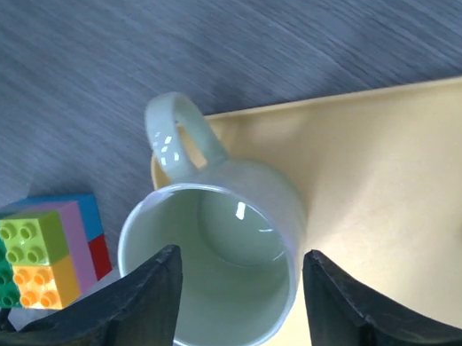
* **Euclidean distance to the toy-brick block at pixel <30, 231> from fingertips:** 155 mm
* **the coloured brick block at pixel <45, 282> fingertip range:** 161 mm
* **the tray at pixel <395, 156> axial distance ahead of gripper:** 87 mm
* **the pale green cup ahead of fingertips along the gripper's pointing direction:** 80 mm
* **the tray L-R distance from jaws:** Right by 90 mm
